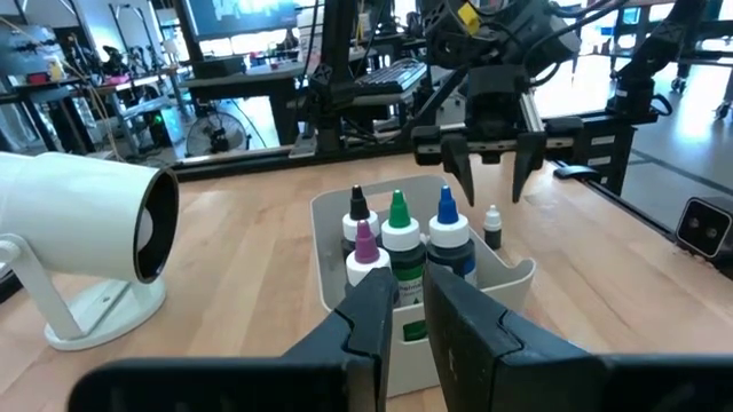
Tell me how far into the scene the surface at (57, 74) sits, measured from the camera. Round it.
344 centimeters
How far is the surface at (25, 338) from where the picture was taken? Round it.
36 centimeters
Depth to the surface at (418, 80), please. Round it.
100 centimeters
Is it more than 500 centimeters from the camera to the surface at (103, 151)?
no
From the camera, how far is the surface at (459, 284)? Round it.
9 centimeters
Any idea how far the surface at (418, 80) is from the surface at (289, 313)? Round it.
82 centimeters
